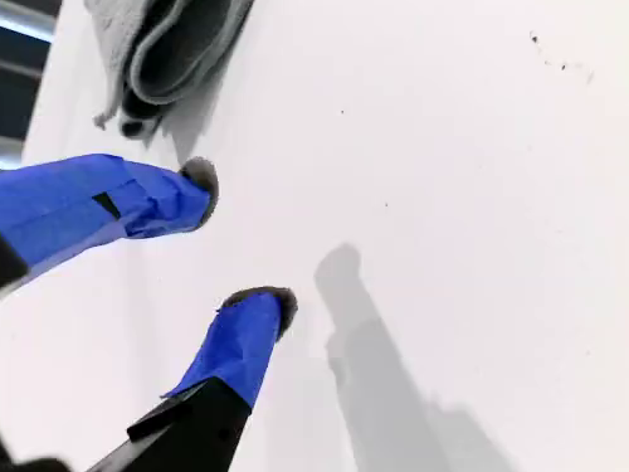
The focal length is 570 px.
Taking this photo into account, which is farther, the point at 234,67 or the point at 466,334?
the point at 234,67

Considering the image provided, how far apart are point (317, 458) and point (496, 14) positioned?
107 mm

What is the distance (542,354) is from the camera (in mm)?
97

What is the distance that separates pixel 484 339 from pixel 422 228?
0.093 feet

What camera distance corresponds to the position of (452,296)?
0.12 meters

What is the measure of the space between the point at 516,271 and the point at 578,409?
0.084 feet

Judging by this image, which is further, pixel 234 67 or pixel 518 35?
pixel 234 67

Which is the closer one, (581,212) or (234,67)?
(581,212)

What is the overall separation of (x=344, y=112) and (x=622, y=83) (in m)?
0.07

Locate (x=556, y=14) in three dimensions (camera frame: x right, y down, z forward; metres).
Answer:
(0.045, -0.041, 0.107)

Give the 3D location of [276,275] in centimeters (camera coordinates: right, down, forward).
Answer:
(-1.1, 1.1, 16.3)

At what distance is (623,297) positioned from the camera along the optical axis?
0.291 feet

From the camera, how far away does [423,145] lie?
0.418 feet

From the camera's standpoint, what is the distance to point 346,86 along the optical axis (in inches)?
5.99

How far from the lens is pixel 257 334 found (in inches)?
4.72

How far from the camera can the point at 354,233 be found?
140 millimetres

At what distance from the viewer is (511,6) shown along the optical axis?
0.12 metres

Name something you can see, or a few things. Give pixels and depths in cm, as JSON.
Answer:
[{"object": "towel", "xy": [169, 10], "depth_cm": 21.8}]
